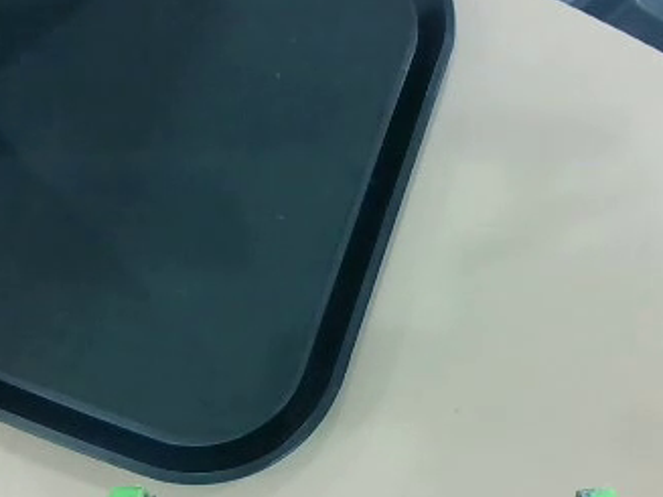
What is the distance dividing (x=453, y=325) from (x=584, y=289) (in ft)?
0.218

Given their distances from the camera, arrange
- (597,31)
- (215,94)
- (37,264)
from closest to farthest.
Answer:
(37,264) → (215,94) → (597,31)

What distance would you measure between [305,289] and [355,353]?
0.034 m

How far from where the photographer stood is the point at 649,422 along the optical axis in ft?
1.028

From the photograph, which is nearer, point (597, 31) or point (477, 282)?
point (477, 282)

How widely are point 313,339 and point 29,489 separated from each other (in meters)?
0.133

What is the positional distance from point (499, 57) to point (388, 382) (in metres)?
0.162

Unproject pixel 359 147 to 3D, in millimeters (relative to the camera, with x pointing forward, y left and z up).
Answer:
(314, -12, 44)

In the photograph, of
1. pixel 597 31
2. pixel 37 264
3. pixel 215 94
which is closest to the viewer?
pixel 37 264

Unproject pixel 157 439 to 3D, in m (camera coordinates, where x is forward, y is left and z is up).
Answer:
(0.278, 0.070, -0.074)

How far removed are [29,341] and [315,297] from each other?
119mm

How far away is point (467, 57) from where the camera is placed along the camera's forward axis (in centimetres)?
33.4

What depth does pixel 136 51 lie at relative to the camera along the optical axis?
308 mm

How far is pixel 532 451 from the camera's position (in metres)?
0.303

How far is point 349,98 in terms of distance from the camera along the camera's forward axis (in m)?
0.318

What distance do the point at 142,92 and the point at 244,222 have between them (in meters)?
0.073

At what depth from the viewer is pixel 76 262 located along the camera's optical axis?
11.29 inches

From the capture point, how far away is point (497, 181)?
0.324 meters

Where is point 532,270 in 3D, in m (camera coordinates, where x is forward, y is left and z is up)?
(0.318, -0.089, -0.009)

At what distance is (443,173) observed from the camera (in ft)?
1.053

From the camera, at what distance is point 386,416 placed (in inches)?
11.69

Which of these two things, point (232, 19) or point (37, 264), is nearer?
point (37, 264)

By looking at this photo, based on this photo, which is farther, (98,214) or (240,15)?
(240,15)
